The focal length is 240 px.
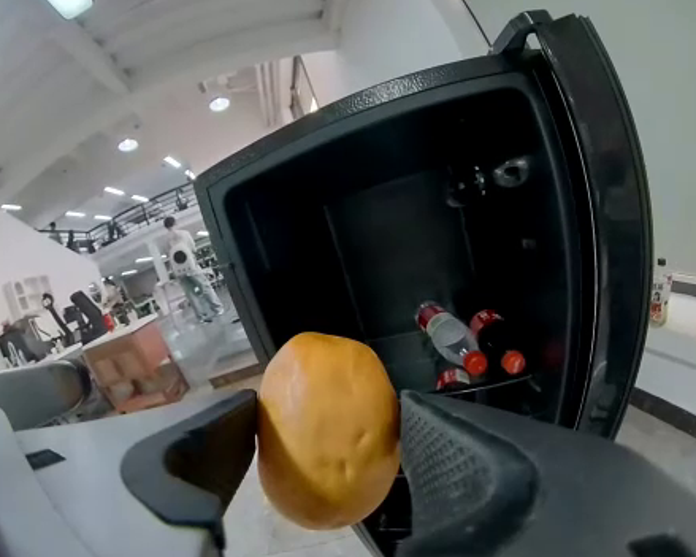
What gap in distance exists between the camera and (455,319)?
430 millimetres

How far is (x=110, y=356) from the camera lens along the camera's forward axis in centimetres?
143.5

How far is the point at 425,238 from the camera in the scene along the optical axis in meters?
0.508

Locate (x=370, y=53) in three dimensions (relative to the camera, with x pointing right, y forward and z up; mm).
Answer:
(222, 1529, 1842)

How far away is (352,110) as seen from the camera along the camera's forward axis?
19.4 cm

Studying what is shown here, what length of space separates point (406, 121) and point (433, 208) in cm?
31.0

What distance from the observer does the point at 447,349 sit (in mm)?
392

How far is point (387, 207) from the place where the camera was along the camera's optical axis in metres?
0.503

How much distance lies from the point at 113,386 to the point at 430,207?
9.208ft

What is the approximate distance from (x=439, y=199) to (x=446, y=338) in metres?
0.281

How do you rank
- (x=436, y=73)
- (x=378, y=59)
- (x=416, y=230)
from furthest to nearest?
(x=378, y=59)
(x=416, y=230)
(x=436, y=73)

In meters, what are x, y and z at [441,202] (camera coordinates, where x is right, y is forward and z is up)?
(0.198, 0.478, 0.158)

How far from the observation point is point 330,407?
95mm

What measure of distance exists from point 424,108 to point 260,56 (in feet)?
8.663

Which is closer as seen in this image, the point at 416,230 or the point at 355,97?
the point at 355,97

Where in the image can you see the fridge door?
(604, 229)

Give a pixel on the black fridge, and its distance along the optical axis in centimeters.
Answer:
(360, 222), 52.5 centimeters

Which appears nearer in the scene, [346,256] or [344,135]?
[344,135]

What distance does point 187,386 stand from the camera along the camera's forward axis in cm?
207.6
